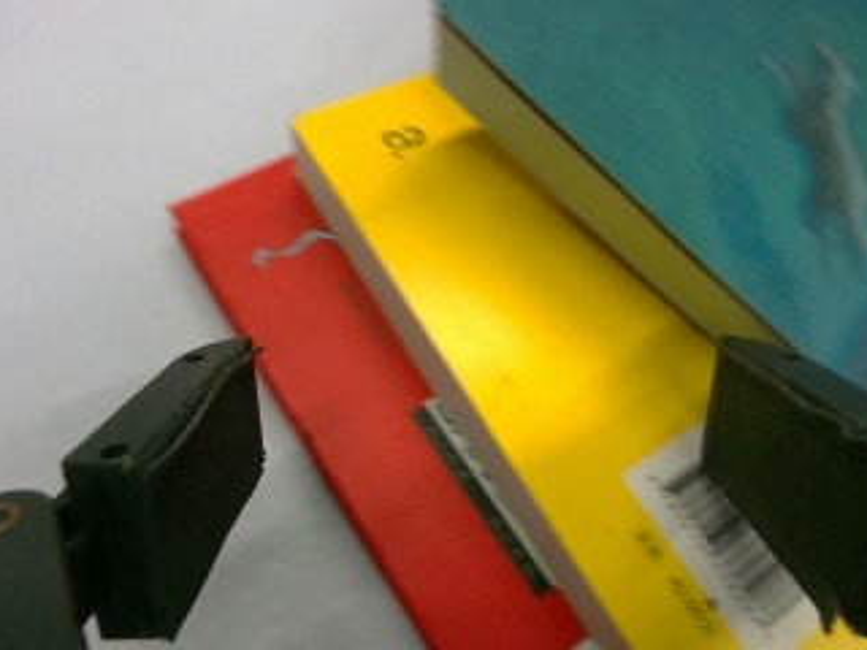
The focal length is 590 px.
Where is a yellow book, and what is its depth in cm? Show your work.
Position in the image: (562, 358)
Opposite edges: (483, 459), (690, 325)
Size in the image = √((690 - 483)² + (459 - 325)²) = 247 px
Actual size ≈ 4.8 cm
Depth = focal length · actual size / size in the image = 590 · 4.8 / 247 = 11.5 cm
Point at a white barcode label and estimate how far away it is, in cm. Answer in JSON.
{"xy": [757, 597], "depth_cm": 9.4}
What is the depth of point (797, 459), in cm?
6.9
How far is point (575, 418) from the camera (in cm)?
10.4
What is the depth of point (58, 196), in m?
0.15
